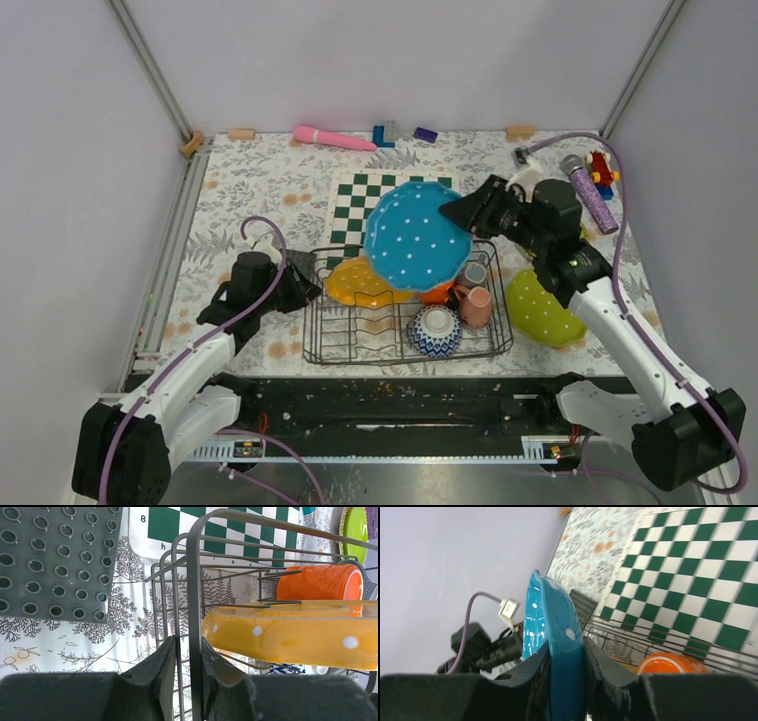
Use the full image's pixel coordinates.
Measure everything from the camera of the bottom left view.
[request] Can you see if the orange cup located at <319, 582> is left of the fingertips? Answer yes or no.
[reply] no
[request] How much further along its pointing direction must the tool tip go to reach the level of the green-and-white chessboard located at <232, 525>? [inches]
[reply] Approx. 7.2 in.
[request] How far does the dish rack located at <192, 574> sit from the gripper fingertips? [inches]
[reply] 2.5 in in a straight line.
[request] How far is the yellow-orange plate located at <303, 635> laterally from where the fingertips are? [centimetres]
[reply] It's 6.9 cm to the right.
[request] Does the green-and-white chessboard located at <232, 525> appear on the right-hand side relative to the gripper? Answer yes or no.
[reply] yes
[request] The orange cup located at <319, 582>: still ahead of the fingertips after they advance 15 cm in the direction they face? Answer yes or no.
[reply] no
